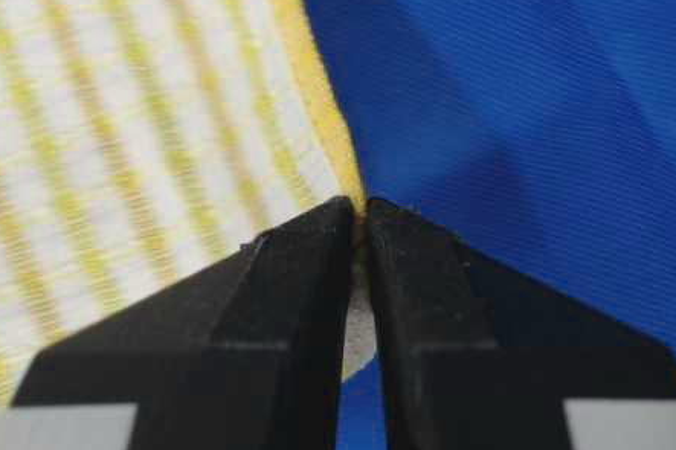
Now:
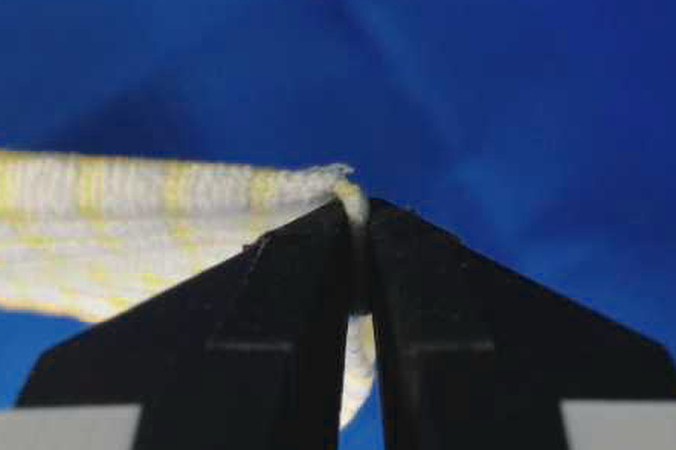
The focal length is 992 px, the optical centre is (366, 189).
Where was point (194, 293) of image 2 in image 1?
on the gripper
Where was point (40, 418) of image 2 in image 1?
on the gripper
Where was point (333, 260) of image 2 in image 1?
on the gripper
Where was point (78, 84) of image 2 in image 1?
out of view
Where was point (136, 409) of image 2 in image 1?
on the gripper
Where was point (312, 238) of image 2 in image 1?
on the gripper
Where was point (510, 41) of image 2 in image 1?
out of view
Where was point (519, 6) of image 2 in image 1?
out of view
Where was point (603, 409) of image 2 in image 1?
on the gripper
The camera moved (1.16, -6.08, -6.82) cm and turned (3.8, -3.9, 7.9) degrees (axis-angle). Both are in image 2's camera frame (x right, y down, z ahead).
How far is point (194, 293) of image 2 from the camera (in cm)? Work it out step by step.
Same point in image 1: it moves with the camera, so can't triangulate
Depth ≈ 10.4 cm
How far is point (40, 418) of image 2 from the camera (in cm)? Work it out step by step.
Same point in image 1: it moves with the camera, so can't triangulate
Depth ≈ 7.8 cm
